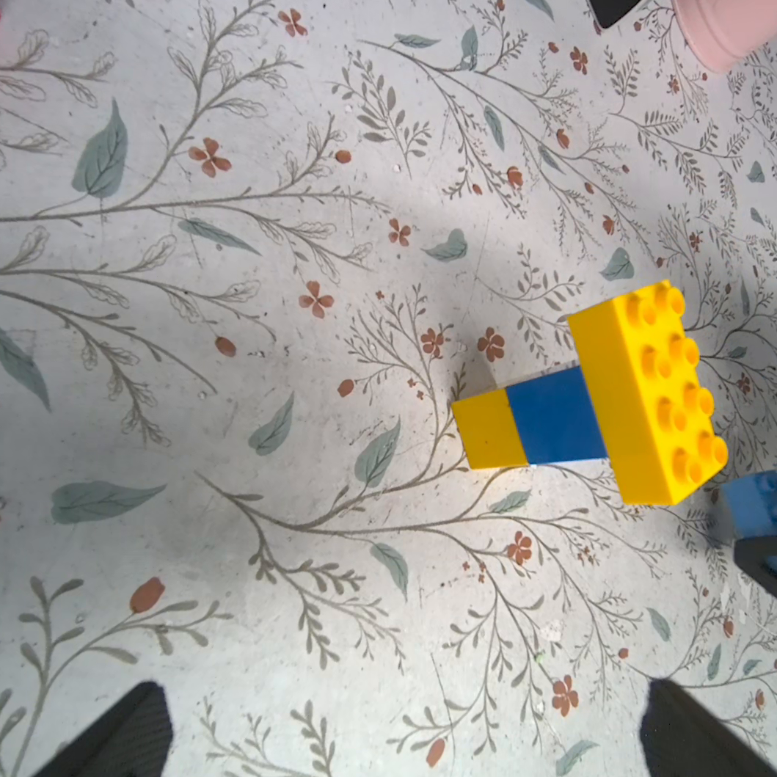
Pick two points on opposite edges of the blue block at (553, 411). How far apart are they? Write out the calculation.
True size ≈ 3.0 cm
Edge pixels: (542, 376), (568, 460)
Size in the image = √((568 - 542)² + (460 - 376)²) = 88 px
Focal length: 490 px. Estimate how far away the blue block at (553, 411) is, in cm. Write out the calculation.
Depth = focal length × true size / size in the image = 490 × 3.0 / 88 = 16.7 cm
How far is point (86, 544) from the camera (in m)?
0.16
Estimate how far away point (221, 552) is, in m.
0.17
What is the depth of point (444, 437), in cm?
22.9
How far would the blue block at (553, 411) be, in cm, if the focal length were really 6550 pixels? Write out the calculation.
Depth = focal length × true size / size in the image = 6550 × 3.0 / 88 = 223.3 cm
